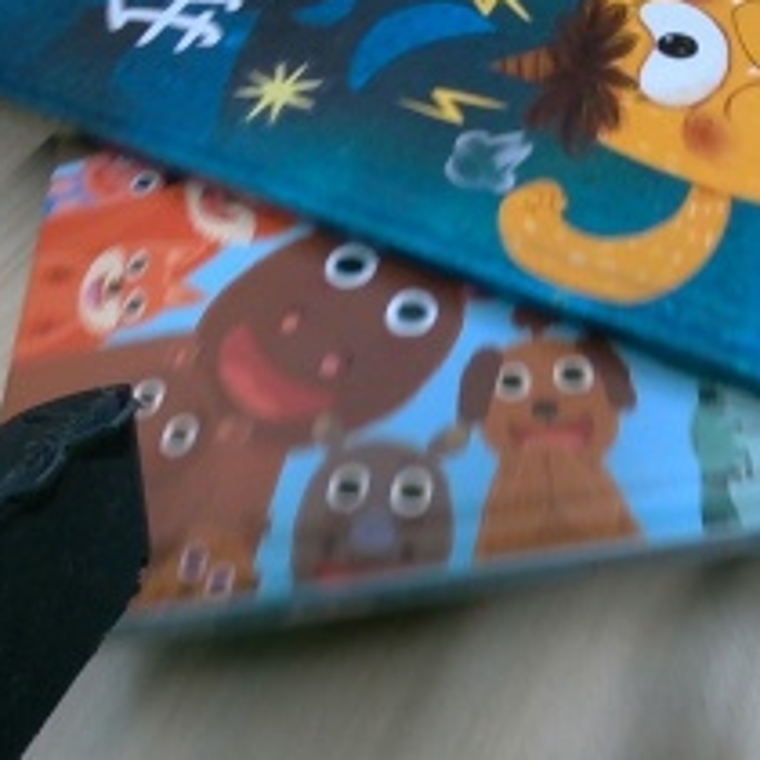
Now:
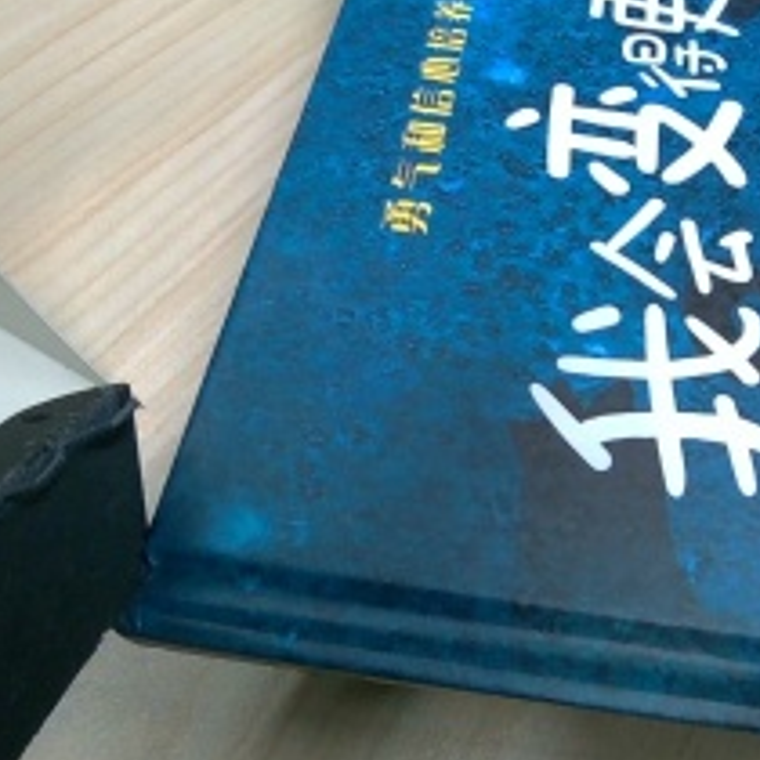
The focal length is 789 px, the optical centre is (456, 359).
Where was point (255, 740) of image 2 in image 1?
out of view
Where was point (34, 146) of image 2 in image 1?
out of view
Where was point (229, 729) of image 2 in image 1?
out of view
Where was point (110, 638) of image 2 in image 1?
out of view
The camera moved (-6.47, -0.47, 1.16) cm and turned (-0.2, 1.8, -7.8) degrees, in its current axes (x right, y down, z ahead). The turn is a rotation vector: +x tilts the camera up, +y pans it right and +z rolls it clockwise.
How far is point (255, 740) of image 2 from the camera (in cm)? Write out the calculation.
Same point in image 1: out of view, so can't triangulate
Depth ≈ 12.0 cm
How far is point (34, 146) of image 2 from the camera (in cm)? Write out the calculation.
Same point in image 1: out of view, so can't triangulate
Depth ≈ 18.2 cm
